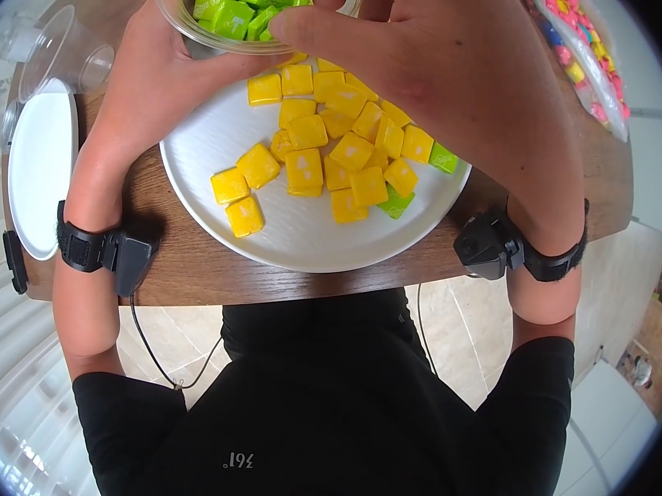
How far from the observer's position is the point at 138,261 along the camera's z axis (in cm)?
15.4

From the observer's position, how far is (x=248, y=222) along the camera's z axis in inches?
6.46

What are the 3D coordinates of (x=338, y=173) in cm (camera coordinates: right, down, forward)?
(0.6, -4.8, 16.1)

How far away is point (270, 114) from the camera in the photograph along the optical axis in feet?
0.51

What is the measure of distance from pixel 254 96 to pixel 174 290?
177 mm

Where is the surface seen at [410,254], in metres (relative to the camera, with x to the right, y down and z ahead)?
(0.065, 0.005, 0.200)

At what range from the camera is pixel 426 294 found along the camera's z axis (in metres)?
1.04

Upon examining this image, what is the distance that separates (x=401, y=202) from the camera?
0.550ft

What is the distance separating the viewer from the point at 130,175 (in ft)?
0.54

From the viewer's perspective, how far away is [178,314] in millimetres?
1028

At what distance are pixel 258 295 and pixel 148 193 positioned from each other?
0.13 m

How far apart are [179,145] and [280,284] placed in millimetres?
136

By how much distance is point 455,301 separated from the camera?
41.61 inches

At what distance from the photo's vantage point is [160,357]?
105.0 cm

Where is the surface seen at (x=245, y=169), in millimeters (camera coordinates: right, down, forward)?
(-54, -50, 150)
